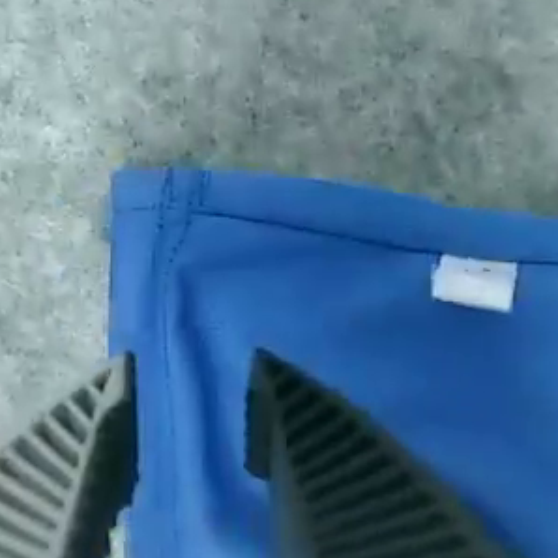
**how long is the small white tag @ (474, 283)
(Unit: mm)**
15 mm

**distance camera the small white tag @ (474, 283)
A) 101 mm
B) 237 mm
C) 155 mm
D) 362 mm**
C) 155 mm

